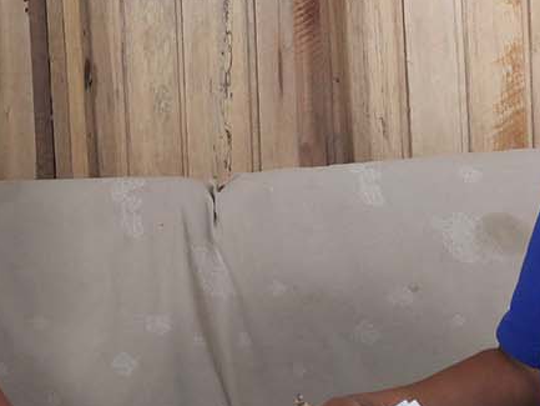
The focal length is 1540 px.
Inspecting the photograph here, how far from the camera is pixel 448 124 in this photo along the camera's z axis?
261 centimetres

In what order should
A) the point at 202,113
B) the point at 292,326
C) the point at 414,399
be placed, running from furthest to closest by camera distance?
the point at 202,113, the point at 292,326, the point at 414,399

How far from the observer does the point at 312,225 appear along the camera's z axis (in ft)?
7.14

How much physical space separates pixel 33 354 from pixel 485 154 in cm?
70

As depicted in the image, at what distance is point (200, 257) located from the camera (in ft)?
7.18

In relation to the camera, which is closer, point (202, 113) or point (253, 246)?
point (253, 246)

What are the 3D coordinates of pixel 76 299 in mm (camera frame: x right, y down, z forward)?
(-271, 135, 2153)

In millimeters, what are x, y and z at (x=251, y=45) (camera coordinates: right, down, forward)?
(-33, -268, 2665)

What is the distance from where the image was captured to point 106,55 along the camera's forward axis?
266cm

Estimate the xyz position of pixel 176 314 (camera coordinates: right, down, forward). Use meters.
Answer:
(-0.13, 0.16, 2.16)

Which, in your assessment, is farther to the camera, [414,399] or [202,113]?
[202,113]

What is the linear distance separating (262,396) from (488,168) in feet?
1.50

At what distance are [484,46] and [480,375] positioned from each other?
102 centimetres

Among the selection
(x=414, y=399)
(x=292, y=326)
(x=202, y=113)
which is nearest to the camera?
(x=414, y=399)

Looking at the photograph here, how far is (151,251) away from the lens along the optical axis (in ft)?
7.18

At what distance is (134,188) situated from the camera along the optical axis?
7.35ft

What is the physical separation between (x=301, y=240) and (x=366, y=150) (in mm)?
480

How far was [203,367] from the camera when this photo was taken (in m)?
2.14

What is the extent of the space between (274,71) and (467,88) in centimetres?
33

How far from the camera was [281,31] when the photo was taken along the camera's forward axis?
105 inches

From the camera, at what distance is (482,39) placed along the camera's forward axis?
2602mm

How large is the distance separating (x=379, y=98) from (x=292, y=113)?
155mm
